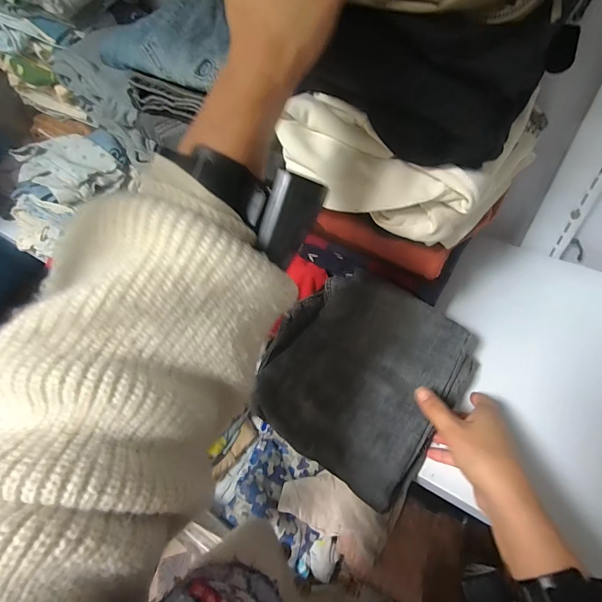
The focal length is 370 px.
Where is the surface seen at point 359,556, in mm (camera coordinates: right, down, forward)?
(118, 505, 755)

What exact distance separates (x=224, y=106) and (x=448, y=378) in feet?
1.19

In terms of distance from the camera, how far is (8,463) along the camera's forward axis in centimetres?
16.6

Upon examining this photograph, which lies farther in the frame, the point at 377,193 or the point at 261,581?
the point at 377,193

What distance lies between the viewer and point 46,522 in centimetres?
16.0

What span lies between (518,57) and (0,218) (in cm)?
85.3

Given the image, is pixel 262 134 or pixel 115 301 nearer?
pixel 115 301

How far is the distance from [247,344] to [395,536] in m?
0.74

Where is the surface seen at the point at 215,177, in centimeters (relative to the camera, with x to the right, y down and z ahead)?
(-5.2, -7.5, 22.1)

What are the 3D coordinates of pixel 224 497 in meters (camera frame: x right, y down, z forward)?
(-0.179, 0.465, 0.907)

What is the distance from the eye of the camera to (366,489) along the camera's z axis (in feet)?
1.21

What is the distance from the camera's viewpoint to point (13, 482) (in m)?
0.16

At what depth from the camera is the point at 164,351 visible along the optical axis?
8.43 inches

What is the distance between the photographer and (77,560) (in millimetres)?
163

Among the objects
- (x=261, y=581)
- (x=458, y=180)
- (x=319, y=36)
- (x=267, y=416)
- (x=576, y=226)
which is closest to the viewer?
(x=319, y=36)

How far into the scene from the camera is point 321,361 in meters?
0.44

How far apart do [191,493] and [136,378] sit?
0.07 m

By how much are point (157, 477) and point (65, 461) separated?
0.142 feet

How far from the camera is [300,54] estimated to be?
215 mm

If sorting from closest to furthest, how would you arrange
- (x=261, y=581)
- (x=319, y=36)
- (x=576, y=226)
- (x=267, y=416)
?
(x=319, y=36) < (x=261, y=581) < (x=267, y=416) < (x=576, y=226)

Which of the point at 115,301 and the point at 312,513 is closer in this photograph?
the point at 115,301

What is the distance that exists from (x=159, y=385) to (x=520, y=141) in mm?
438

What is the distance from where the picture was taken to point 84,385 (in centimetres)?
18.1
